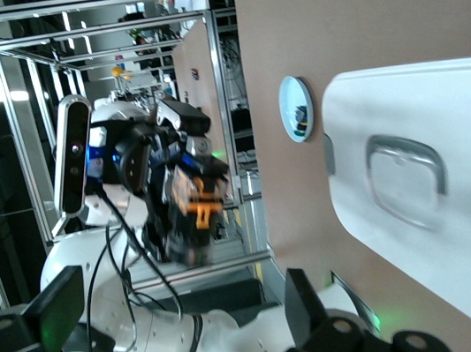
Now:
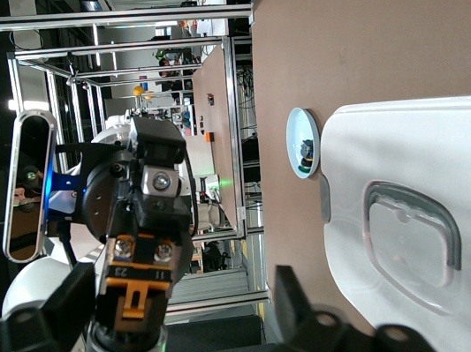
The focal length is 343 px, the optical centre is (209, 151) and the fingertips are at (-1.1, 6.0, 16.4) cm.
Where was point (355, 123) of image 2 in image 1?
[353, 88]
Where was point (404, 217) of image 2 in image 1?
[400, 161]
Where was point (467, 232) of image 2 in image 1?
[452, 165]
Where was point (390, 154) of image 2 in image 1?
[385, 112]
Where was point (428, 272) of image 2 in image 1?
[420, 201]
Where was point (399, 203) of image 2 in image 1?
[396, 150]
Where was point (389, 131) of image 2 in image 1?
[383, 93]
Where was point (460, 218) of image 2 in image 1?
[446, 155]
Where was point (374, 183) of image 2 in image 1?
[373, 137]
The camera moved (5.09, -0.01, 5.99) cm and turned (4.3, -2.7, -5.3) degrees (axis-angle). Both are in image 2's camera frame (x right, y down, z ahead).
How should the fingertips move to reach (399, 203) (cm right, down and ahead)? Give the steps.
In image 1: (396, 150)
Lens distortion: small
Without the rotation = (396, 150) rotated by (-4.3, 2.7, 5.3) degrees = (416, 195)
Shift in x = 416 - 399 = 17 px
Pixels from centre = 416 - 209 = 207 px
Depth = (focal length · move right - pixels from centre · move ahead) / shift = (343 · 5.09 - 207 · 5.99) / 17 = (1745.87 - 1239.93) / 17 = 505.94 / 17 = 29.8 cm
Right of the camera ≈ 16.7 cm
Down from the camera ≈ 4.6 cm
From the fingertips = (right, down, depth) - fingertips = (16.7, 4.6, 29.8) - (-1.1, 6.0, 16.4) = (17.8, -1.4, 13.4) cm
If I closed now, would that point be between the fingertips? no
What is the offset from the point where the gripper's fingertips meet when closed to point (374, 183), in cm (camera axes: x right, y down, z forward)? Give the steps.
In image 1: (373, 137)
Lens distortion: small
Without the rotation = (373, 137) rotated by (-4.3, 2.7, 5.3) degrees = (393, 179)
Shift in x = 393 - 374 = 19 px
Pixels from centre = 393 - 209 = 184 px
Depth = (focal length · move right - pixels from centre · move ahead) / shift = (343 · 5.09 - 184 · 5.99) / 19 = (1745.87 - 1102.16) / 19 = 643.71 / 19 = 33.9 cm
Right of the camera = (x - centre x) · depth / focal length = (374 - 209) · 33.9 / 343 = 16.3 cm
Down from the camera = (y - centre y) · depth / focal length = (183 - 151) · 33.9 / 343 = 3.2 cm
From the fingertips = (right, down, depth) - fingertips = (16.3, 3.2, 33.9) - (-1.1, 6.0, 16.4) = (17.4, -2.8, 17.5) cm
If I closed now, would that point be between the fingertips? no
